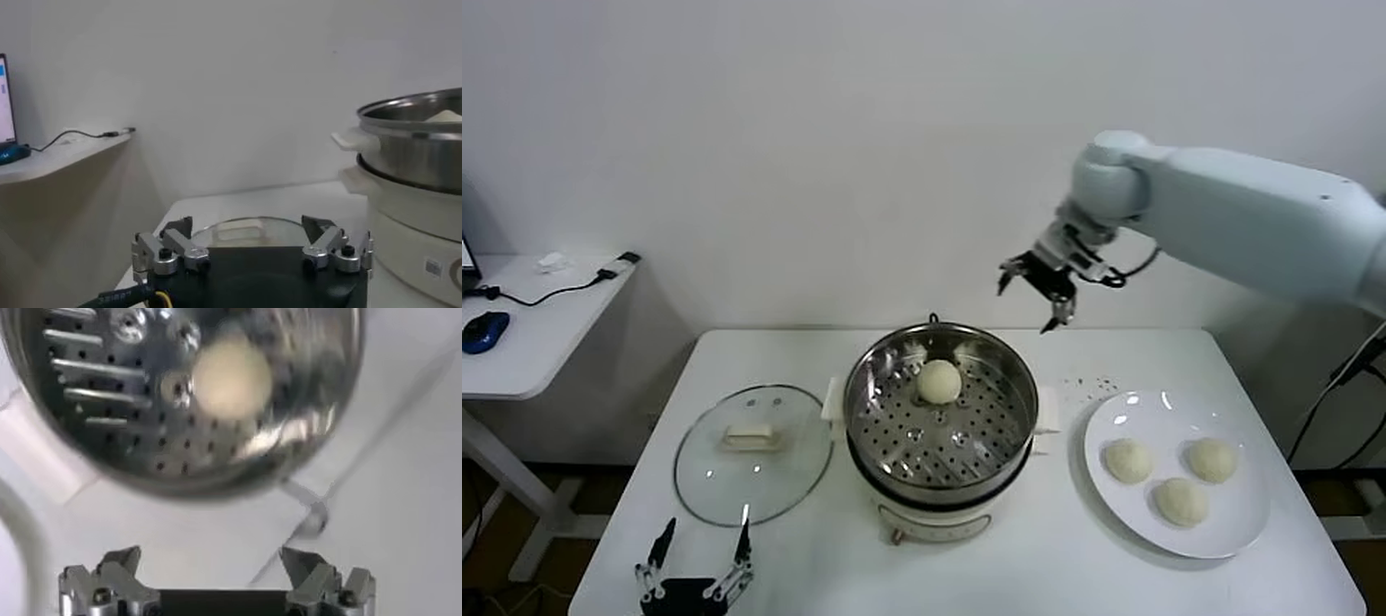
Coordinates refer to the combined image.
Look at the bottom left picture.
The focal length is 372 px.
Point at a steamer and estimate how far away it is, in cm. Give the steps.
Location: (111, 382)
Opposite edges: (18, 378), (357, 378)
Size in pixels = 357 - 18 = 339 px
Real size ≈ 27.6 cm
Distance from the camera = focal length · real size / size in pixels = 372 · 27.6 / 339 = 30.3 cm
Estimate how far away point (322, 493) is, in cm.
58.4
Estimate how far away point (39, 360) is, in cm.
30.6
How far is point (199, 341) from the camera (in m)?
0.35
